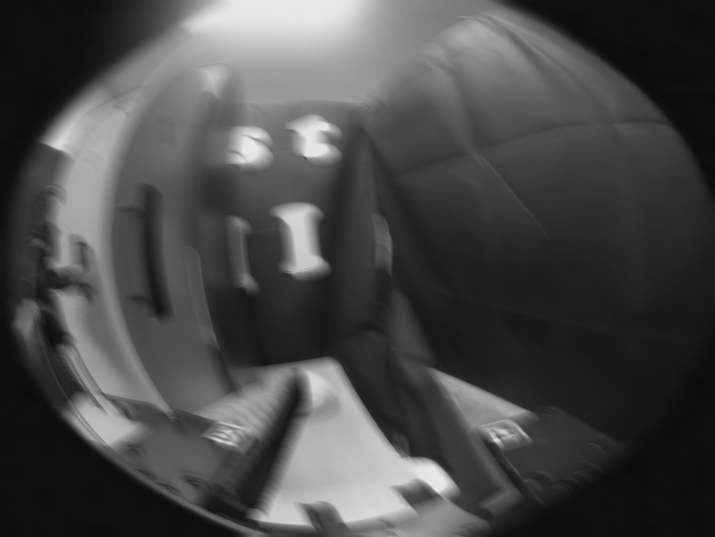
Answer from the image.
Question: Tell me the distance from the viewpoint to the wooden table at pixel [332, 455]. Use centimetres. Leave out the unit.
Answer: 34.9

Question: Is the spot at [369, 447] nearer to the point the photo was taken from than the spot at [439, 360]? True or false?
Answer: True

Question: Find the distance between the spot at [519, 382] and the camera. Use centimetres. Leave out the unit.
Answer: 37.4

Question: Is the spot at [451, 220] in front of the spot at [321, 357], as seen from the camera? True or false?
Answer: True

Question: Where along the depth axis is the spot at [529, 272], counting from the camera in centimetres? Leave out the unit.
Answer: 34.5

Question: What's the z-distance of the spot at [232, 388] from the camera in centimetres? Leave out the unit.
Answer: 36.3

